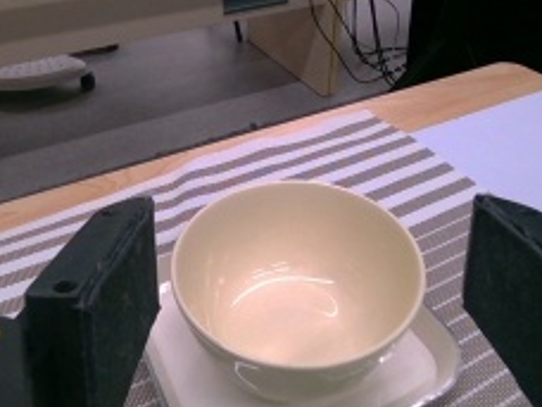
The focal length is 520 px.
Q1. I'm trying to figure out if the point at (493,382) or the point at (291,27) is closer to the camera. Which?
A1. point at (493,382)

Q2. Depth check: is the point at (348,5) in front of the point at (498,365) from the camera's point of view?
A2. no

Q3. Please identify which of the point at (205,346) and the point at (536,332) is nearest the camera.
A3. point at (536,332)

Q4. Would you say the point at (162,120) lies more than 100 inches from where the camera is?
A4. no

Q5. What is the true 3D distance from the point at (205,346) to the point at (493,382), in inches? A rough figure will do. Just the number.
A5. 6

